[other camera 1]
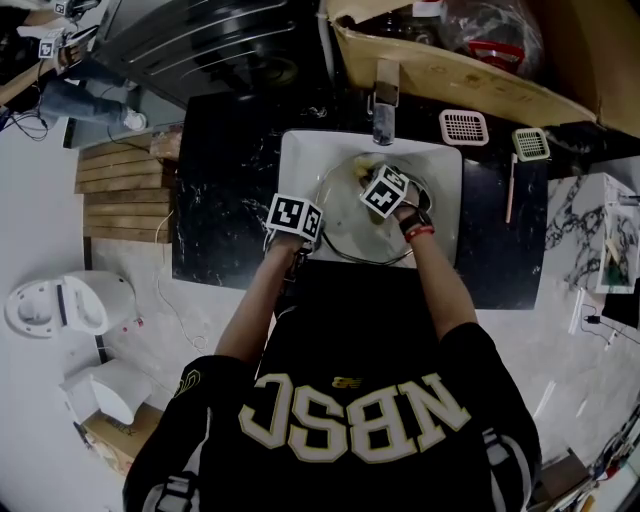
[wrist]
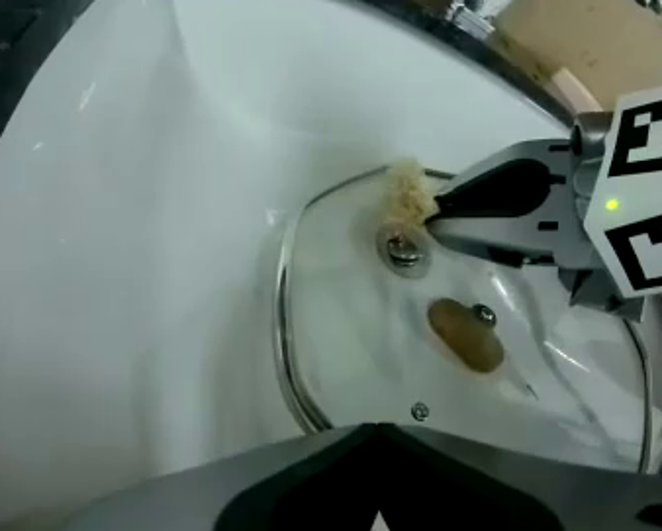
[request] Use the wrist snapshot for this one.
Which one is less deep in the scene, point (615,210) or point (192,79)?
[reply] point (615,210)
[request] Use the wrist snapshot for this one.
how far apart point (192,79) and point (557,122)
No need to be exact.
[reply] 323 millimetres
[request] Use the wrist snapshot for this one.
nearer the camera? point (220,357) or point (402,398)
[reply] point (220,357)
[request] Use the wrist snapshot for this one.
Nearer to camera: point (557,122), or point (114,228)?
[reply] point (114,228)
